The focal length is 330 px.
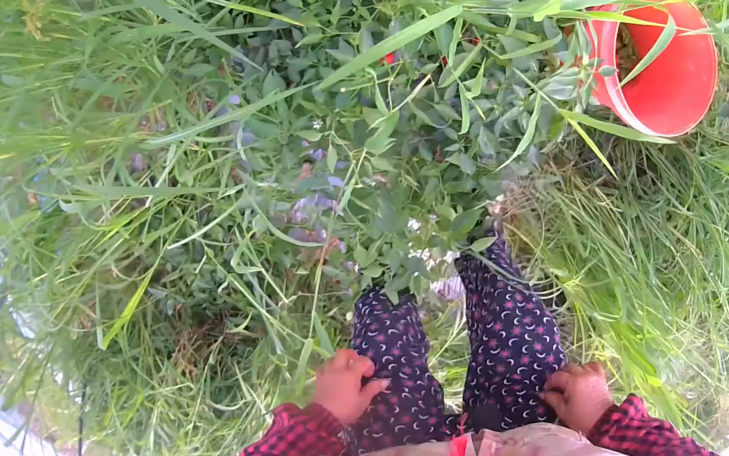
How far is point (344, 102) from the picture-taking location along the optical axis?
542mm

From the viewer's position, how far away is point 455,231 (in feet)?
1.643

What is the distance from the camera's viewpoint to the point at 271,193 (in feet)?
2.163

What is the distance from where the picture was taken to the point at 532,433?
21.2 cm

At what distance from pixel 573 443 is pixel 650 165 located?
0.871 m

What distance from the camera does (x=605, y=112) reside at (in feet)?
2.250

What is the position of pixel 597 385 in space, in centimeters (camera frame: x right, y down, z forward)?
(29.3, 21.5, 30.7)

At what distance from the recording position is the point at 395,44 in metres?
0.283

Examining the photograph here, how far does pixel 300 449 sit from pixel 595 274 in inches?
27.71

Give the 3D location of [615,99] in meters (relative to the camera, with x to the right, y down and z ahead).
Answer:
(0.445, -0.230, 0.423)

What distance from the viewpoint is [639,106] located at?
0.591m

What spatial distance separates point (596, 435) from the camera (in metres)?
0.257

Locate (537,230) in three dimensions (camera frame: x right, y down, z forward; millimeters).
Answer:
(404, 11, 690)

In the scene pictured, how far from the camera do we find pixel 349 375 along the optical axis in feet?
1.359
